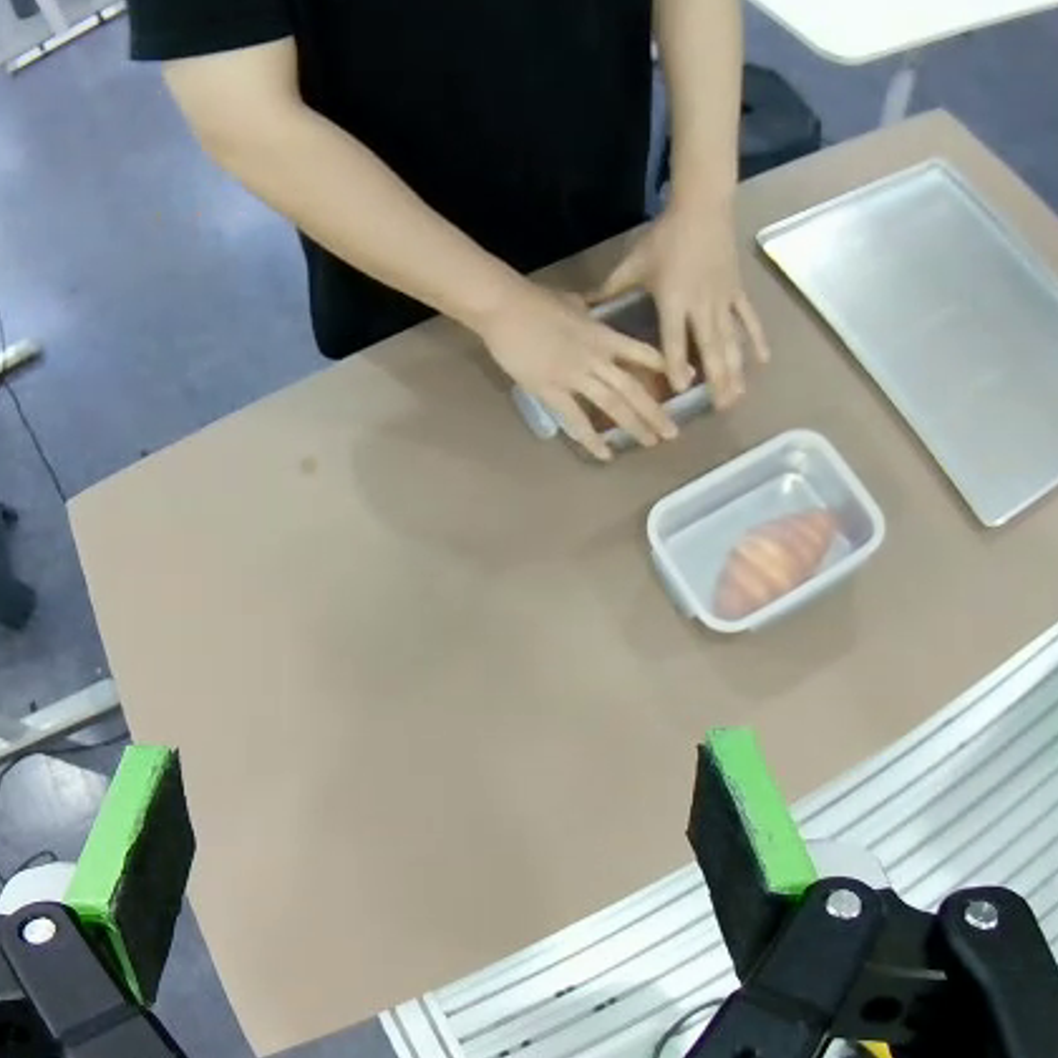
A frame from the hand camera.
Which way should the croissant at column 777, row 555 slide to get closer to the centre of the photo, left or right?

Left.

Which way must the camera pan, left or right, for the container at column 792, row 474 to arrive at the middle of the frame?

Right.

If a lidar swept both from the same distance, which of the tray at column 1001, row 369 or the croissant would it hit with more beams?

The tray.

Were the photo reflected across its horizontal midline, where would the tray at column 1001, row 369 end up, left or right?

Right.

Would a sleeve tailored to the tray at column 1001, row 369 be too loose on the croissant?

Yes.

